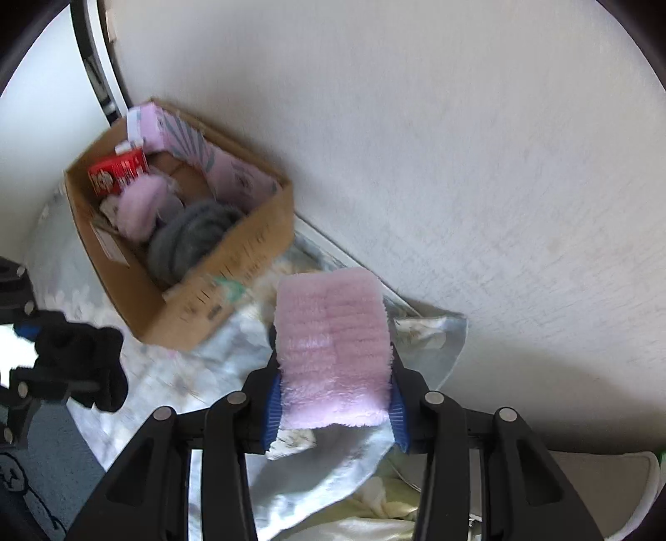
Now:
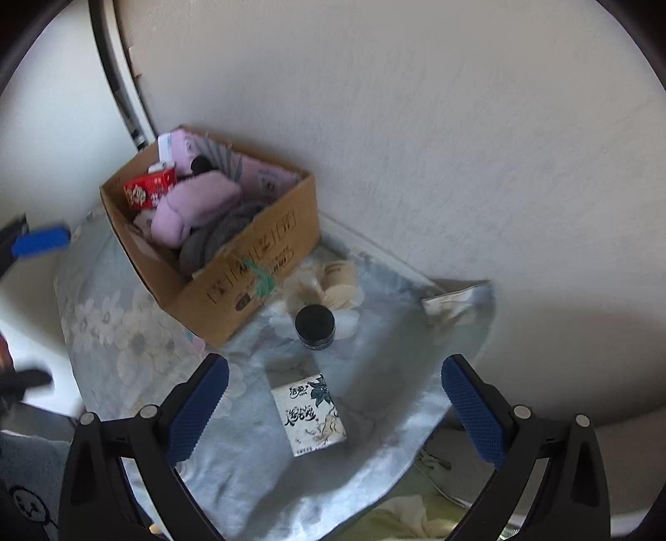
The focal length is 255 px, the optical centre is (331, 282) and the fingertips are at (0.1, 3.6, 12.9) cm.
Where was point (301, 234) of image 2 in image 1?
[274, 239]
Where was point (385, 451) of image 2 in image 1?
[350, 462]
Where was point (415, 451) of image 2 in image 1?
[377, 462]
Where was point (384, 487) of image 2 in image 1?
[349, 490]
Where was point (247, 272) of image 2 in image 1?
[219, 288]
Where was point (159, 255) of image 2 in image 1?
[126, 252]
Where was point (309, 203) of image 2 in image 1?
[285, 211]
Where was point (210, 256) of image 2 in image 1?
[180, 271]
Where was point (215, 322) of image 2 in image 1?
[187, 335]
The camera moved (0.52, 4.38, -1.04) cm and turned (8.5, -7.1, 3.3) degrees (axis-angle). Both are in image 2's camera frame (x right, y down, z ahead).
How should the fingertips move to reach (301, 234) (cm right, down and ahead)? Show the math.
Same point in image 1: (274, 239)
Lens distortion: small
Without the rotation = (274, 239) rotated by (-8.5, 7.1, -3.3) degrees = (306, 280)
Disparity in y = 280 - 234 = 46 px
Pixels from centre = 280 - 282 = -2 px
Depth = (focal length * move down - pixels from centre * move ahead) / disparity = (255 * 4.38 - (-2) * (-1.04)) / 46 = (1116.9 - 2.08) / 46 = 1114.82 / 46 = 24.2 cm
Right of the camera = (x - centre x) * depth / focal length = (301 - 331) * 24.2 / 255 = -2.8 cm
Down from the camera = (y - centre y) * depth / focal length = (234 - 282) * 24.2 / 255 = -4.6 cm
Offset = (right, down, depth) - fingertips = (-2.8, -4.6, 24.2) - (0.1, 3.6, 12.9) = (-2.9, -8.2, 11.3) cm
Is that point where the fingertips would close? no
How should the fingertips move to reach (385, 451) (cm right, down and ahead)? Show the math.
Same point in image 1: (350, 462)
Lens distortion: too large to triangulate
Depth by eye ≈ 15.4 cm
Right of the camera ≈ 4.0 cm
Down from the camera ≈ 12.5 cm
Offset = (right, down, depth) - fingertips = (4.0, 12.5, 15.4) - (0.1, 3.6, 12.9) = (3.9, 8.9, 2.5) cm
Is that point where the fingertips would close? no
